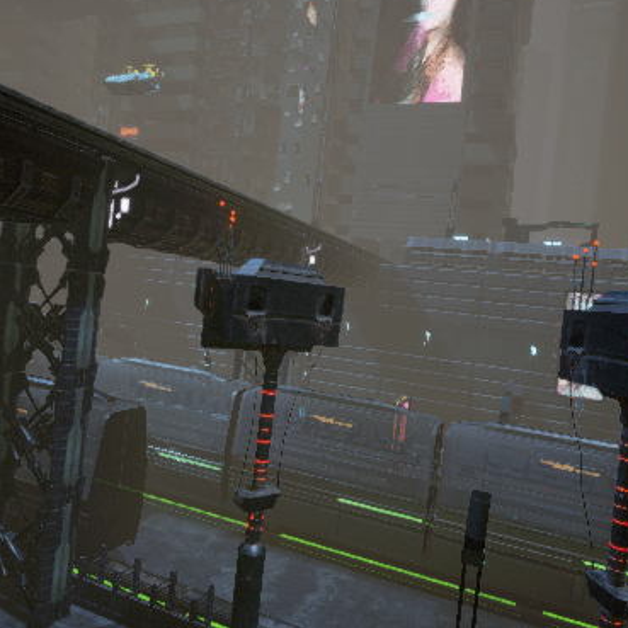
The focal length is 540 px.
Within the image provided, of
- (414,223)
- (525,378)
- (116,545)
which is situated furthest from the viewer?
(414,223)

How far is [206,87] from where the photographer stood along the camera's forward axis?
56.1m

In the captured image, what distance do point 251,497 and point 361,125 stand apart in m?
45.2

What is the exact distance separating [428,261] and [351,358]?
8.63 meters

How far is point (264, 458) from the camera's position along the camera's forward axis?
1088 centimetres

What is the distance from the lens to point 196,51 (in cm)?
5556

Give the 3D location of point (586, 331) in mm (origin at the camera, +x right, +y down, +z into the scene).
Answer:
(4520, 272, 9225)

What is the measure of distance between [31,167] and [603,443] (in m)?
18.9

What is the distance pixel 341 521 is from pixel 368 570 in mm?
2231

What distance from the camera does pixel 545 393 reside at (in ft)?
113

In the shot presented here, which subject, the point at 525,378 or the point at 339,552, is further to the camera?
the point at 525,378

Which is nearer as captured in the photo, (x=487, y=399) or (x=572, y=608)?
(x=572, y=608)

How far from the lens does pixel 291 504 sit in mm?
21531

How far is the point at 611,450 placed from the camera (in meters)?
18.6

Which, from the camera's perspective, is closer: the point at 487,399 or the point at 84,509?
the point at 84,509

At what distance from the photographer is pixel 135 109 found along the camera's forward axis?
57868mm

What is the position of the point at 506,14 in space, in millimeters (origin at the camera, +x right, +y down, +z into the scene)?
(17203, -26949, 48819)

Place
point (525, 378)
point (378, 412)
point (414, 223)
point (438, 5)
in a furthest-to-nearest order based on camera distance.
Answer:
point (438, 5)
point (414, 223)
point (378, 412)
point (525, 378)

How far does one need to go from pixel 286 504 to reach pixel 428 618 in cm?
637

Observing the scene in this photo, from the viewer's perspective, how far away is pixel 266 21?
55.7 meters

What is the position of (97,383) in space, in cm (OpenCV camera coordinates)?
(-1052, 336, 2620)

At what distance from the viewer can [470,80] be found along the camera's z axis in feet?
159

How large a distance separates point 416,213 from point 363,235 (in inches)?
202
